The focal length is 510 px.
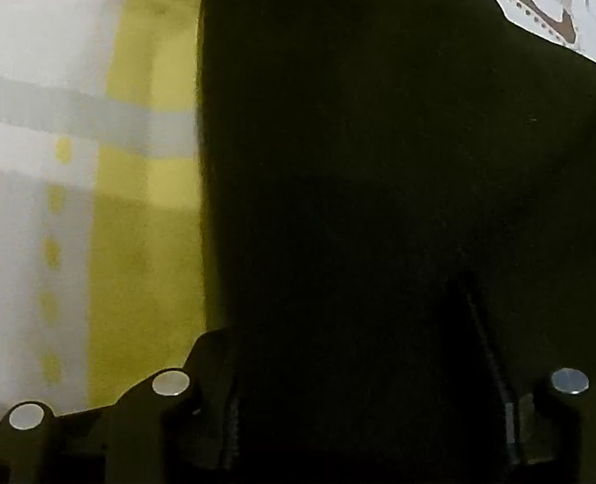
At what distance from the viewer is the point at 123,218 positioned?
113mm

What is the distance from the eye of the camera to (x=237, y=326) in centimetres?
10.0

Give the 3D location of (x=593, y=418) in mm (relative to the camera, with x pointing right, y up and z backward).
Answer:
(45, -30, -66)

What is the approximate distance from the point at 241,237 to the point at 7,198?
52 mm

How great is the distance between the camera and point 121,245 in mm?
111

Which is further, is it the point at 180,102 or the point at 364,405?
the point at 180,102

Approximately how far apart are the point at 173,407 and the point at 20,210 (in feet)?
0.175

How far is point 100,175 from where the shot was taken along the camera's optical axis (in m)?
0.111

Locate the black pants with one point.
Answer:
[405,120]

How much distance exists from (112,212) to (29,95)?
1.33 inches

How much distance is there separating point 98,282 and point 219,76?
0.188 feet

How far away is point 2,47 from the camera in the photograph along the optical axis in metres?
0.097

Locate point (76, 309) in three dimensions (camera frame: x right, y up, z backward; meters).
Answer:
(-0.048, -0.016, -0.102)

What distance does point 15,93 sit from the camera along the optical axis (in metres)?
0.098

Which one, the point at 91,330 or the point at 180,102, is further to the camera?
the point at 180,102

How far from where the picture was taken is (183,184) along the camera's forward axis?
0.123 metres

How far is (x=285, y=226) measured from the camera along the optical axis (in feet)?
0.352
